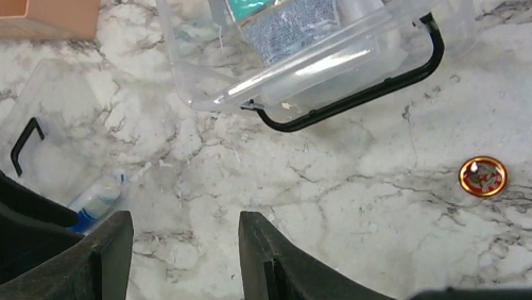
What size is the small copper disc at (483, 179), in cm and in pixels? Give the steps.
True size ≈ 2.6 cm
Opposite edges: (483, 155), (483, 197)
Size in pixels = 197 - 155 = 42 px
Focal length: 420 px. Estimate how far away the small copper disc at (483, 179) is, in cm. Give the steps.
Distance = focal length × true size / size in pixels = 420 × 2.6 / 42 = 26.0 cm
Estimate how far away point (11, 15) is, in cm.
47.2
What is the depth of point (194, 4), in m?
0.408
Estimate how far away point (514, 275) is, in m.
0.251
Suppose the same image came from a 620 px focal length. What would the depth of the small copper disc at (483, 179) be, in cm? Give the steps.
Distance = focal length × true size / size in pixels = 620 × 2.6 / 42 = 38.4 cm
